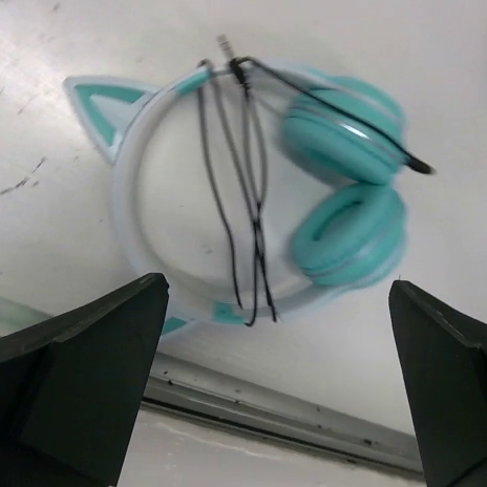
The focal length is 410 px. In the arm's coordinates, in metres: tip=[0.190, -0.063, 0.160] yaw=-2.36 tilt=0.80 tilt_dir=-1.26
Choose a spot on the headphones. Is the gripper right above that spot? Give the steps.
Headphones: pixel (344, 235)
Going straight down, the gripper lands at: (189, 223)
Gap right in the picture ~ 0.086 m
Gap up in the picture ~ -0.003 m
Picture right, in the arm's axes = (cos(yaw), sin(yaw)) = (cos(-2.36), sin(-2.36)) = (-0.710, -0.704)
Picture up, in the arm's axes = (-sin(yaw), cos(yaw)) = (0.704, -0.710)
Move = gap right * picture right + gap up * picture up = 0.086 * (-0.710, -0.704) + (-0.003) * (0.704, -0.710) = (-0.063, -0.058) m
Goal = tip + move = (0.190, -0.063) + (-0.063, -0.058) = (0.127, -0.121) m
Length of the move = sqrt((-0.063)**2 + (-0.058)**2) = 0.086 m
Lined up (within 0.02 m)? 0.086 >= 0.02, so no
